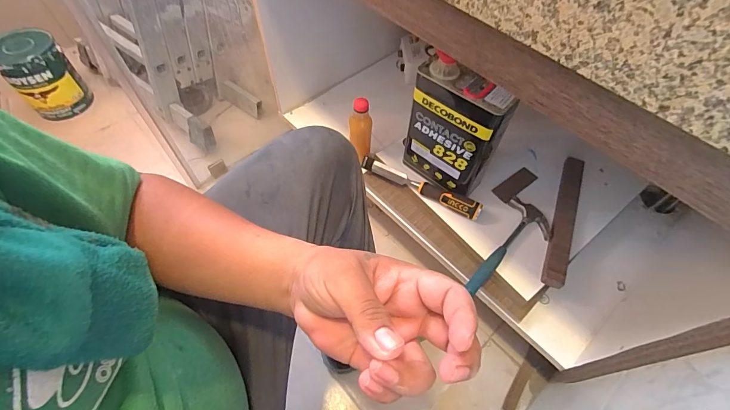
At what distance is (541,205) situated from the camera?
0.752 metres

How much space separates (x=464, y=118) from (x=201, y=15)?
2.674 feet

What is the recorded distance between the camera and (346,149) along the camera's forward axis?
0.505 metres

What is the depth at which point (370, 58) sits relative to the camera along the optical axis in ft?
3.834

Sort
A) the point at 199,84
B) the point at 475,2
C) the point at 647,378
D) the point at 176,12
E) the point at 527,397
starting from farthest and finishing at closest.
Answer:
the point at 199,84
the point at 176,12
the point at 527,397
the point at 647,378
the point at 475,2

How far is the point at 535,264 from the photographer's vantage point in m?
0.692

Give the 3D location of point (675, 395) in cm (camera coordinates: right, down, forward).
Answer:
(32.2, 19.8, 37.3)

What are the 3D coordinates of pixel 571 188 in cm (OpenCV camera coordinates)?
(43.9, -3.5, 76.6)

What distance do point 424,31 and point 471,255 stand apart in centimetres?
43.7

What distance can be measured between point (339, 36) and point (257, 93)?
0.368 meters

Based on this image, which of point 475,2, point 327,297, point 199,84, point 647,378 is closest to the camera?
point 327,297

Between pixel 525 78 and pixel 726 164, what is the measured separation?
0.587 ft

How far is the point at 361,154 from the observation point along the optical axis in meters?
0.804

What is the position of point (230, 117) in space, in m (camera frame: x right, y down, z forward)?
(-0.436, -0.283, 1.164)

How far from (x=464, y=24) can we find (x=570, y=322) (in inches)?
22.74

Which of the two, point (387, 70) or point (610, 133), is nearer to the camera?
point (610, 133)

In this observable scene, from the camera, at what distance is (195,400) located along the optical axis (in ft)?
0.928

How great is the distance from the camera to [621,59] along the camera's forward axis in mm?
269

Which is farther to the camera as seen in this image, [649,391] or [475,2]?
[649,391]

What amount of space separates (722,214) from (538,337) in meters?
0.418

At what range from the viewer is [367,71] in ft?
3.512

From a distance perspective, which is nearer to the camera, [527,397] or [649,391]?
[649,391]

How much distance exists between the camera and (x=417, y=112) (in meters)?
0.670
